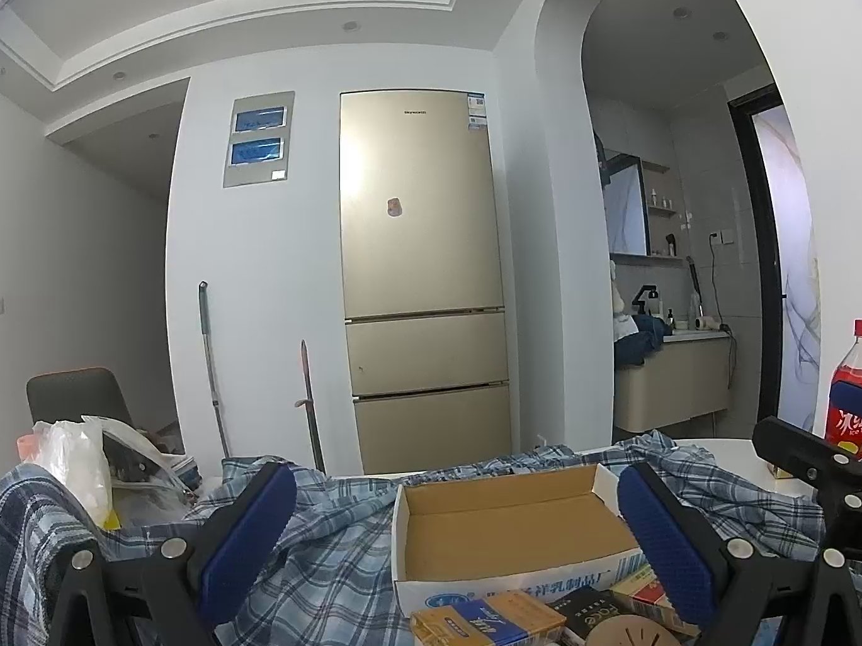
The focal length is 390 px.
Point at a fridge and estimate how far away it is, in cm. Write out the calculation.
Pixel: (418, 213)
Endpoints: (344, 285), (500, 272)
Apparent size = √((500 − 344)² + (285 − 272)²) = 157 px
Physical size ≈ 50.8 cm
Depth = focal length × physical size / apparent size = 390 × 50.8 / 157 = 126.2 cm
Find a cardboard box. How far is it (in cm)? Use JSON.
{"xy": [547, 534], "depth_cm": 35.9}
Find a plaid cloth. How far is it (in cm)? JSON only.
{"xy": [317, 633], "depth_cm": 21.8}
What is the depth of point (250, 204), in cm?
149.0
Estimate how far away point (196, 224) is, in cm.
143.1
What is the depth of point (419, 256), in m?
1.198
